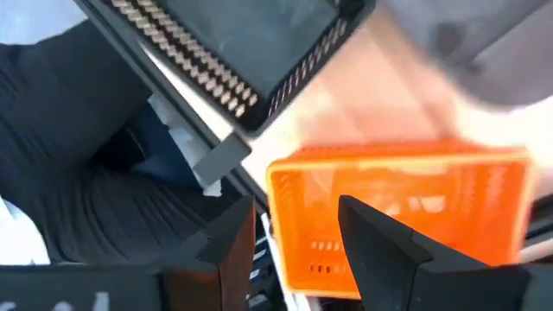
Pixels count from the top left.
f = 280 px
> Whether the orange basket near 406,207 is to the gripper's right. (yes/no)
yes
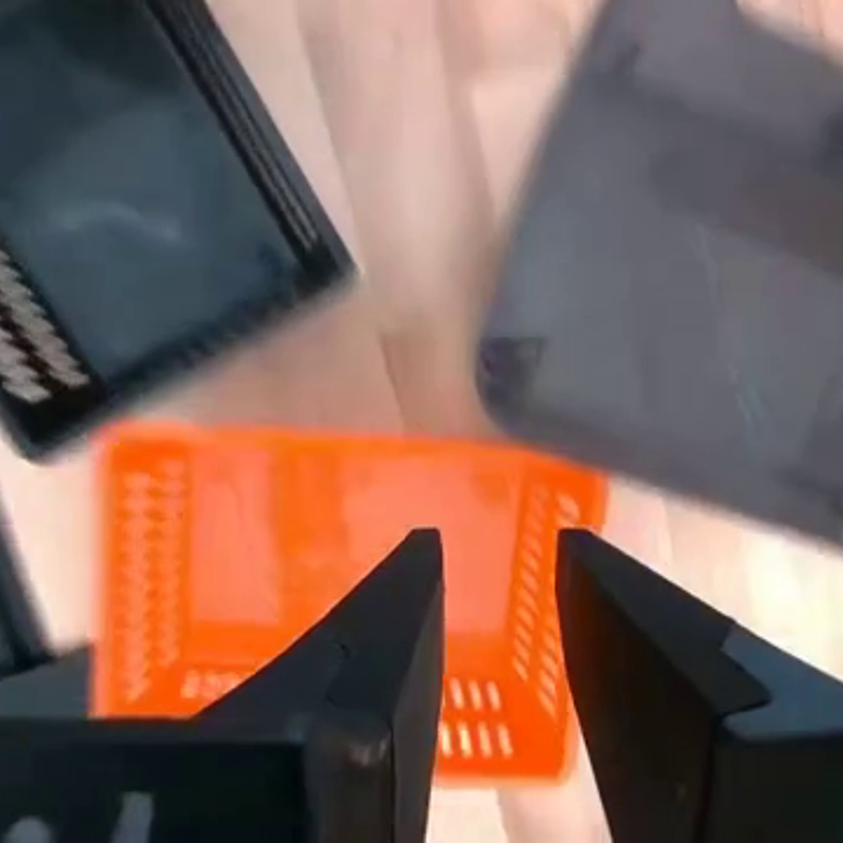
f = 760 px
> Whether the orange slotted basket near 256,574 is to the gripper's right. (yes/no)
no
